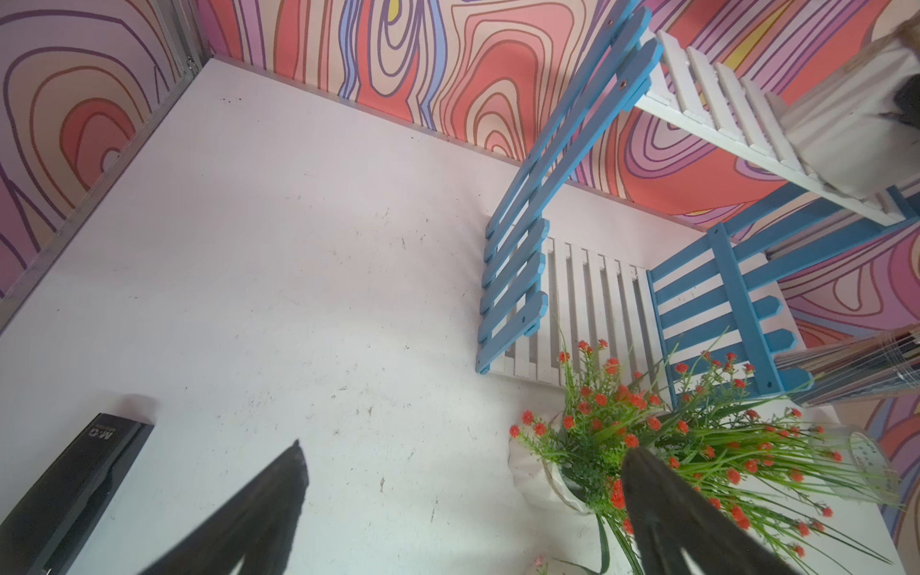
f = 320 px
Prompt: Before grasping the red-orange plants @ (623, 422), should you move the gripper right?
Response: Yes.

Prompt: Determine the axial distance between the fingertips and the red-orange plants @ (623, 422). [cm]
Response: 10.8

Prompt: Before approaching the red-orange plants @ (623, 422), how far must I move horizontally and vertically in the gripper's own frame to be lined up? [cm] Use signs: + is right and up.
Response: 12.2, -10.8

